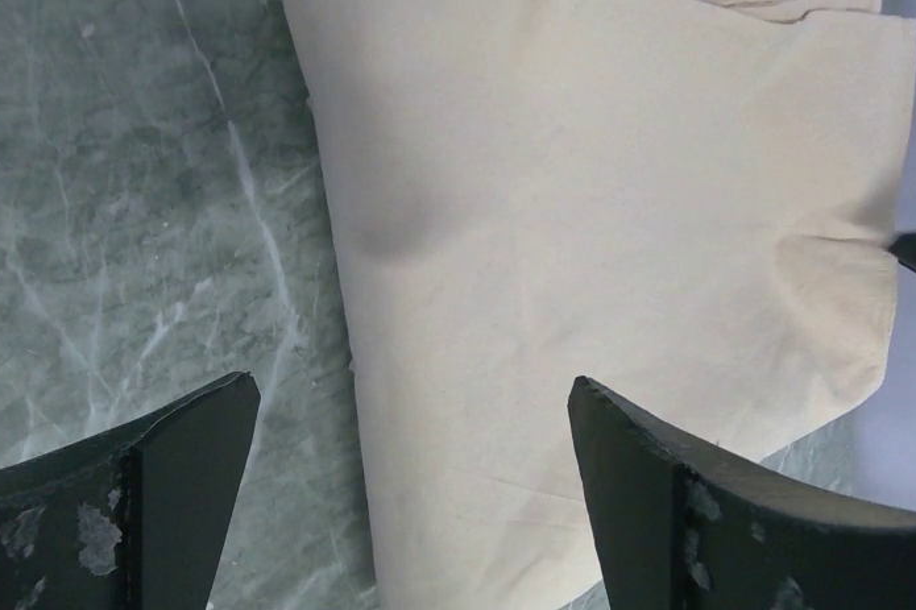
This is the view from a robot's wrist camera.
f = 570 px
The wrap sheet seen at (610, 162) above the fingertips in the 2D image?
Yep
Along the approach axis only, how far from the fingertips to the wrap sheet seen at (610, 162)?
Roughly 16.8 cm
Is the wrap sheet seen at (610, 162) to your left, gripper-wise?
Nope
